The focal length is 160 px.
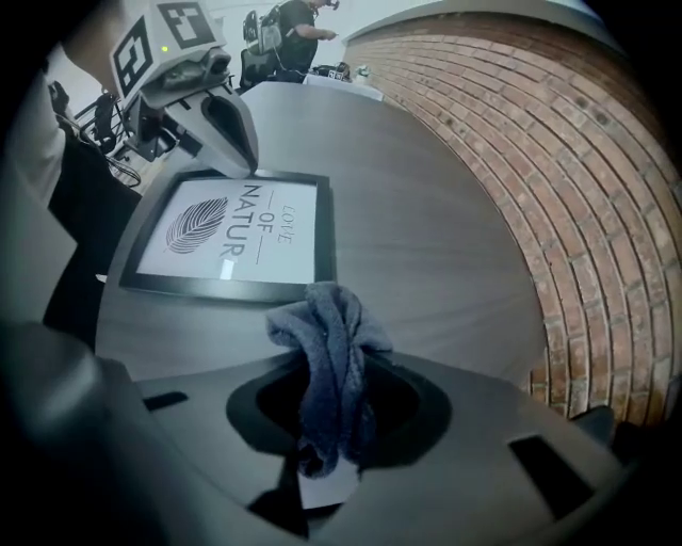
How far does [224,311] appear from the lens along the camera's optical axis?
0.356 ft

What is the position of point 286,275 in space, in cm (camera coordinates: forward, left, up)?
(13.0, 4.5, -0.6)

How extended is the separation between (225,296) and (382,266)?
14.6cm

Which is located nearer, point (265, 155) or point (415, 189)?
point (265, 155)

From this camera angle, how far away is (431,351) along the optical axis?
139 mm

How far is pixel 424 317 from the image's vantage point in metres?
0.153

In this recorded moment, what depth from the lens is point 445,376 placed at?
0.133m

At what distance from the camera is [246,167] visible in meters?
0.135

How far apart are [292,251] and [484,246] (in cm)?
33.7

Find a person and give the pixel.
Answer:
(298, 27)

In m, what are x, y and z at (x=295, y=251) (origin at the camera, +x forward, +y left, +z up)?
(0.142, 0.040, 0.016)

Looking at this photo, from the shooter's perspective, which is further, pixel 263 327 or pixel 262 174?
pixel 262 174

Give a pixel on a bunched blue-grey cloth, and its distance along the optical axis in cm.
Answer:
(324, 353), 8.5 cm

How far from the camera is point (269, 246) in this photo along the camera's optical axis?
13.7cm

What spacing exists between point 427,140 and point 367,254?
588 mm

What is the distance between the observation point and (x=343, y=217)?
0.178m

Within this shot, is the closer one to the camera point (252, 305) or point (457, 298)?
point (252, 305)

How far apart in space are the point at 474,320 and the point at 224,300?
278mm

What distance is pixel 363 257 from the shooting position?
163 millimetres
